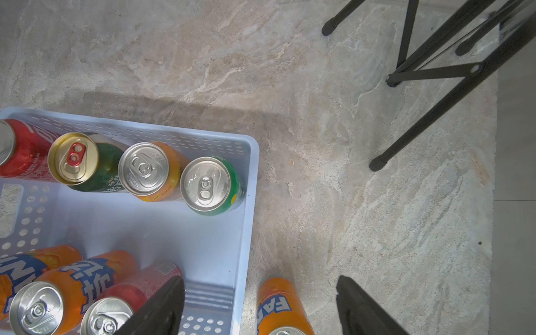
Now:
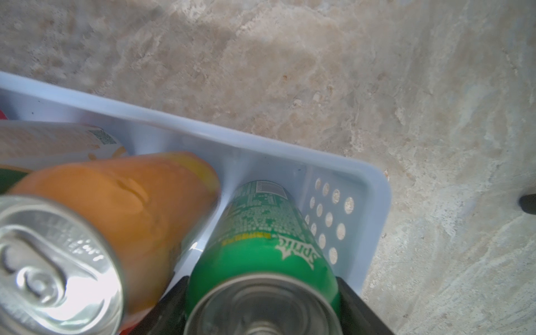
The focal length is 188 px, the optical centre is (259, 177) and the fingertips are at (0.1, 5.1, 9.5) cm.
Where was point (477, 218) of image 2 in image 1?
[350, 179]
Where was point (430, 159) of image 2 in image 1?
[312, 150]
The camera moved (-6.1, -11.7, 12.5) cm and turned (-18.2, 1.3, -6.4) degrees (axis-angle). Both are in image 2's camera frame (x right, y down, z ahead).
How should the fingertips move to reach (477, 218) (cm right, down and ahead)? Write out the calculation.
In image 1: (350, 179)
Lens distortion: small
Corrected for the turn = (350, 179) rotated by (18.2, -1.3, 6.4) degrees = (351, 128)
Parallax in x = 351 − 477 = -126 px
Pixels from centre = 351 − 259 = 92 px
Depth = (focal length × move right − pixels from centre × move ahead) ÷ parallax = (188 × (-6.1) − 92 × 12.5) ÷ (-126) = (-1146.8 − 1150) ÷ (-126) = -2296.8 ÷ (-126) = 18.2 cm
Right of the camera ≈ 21.1 cm
Down from the camera ≈ 3.6 cm
Offset = (right, down, depth) − fingertips = (21.1, 3.6, 18.2) − (0.1, 5.1, 9.5) = (21.0, -1.5, 8.7) cm
Between the fingers? no
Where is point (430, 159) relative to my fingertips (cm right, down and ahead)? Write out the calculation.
In image 1: (312, 150)
Lens distortion: small
Corrected for the turn = (312, 150) rotated by (18.2, -1.3, 6.4) degrees = (319, 91)
Parallax in x = 319 − 430 = -111 px
Pixels from centre = 319 − 259 = 60 px
Depth = (focal length × move right − pixels from centre × move ahead) ÷ parallax = (188 × (-6.1) − 60 × 12.5) ÷ (-111) = (-1146.8 − 750) ÷ (-111) = -1896.8 ÷ (-111) = 17.1 cm
Right of the camera = (x − centre x) × depth ÷ focal length = (430 − 259) × 17.1 ÷ 188 = 15.6 cm
Down from the camera = (y − centre y) × depth ÷ focal length = (159 − 177) × 17.1 ÷ 188 = -1.6 cm
Offset = (right, down, depth) − fingertips = (15.6, -1.6, 17.1) − (0.1, 5.1, 9.5) = (15.5, -6.7, 7.6) cm
Between the fingers? no
